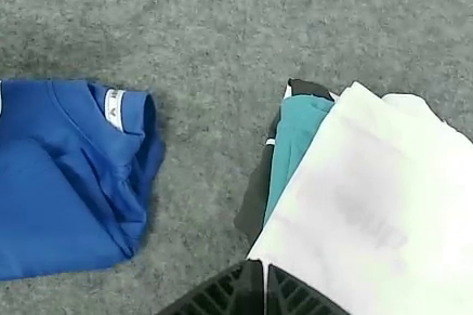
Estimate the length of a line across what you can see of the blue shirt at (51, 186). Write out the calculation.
True span ≈ 12.2 cm
Opposite edges: (51, 81), (51, 273)
Span in pixels = 273 − 81 = 192 px
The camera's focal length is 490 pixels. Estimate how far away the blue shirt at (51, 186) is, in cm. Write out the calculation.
Distance = focal length × true span / span in pixels = 490 × 12.2 / 192 = 31.1 cm
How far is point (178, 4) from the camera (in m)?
0.367
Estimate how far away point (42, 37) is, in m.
0.339
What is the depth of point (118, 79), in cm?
34.4
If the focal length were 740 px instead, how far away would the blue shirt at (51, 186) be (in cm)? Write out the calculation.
Distance = focal length × true span / span in pixels = 740 × 12.2 / 192 = 47.0 cm
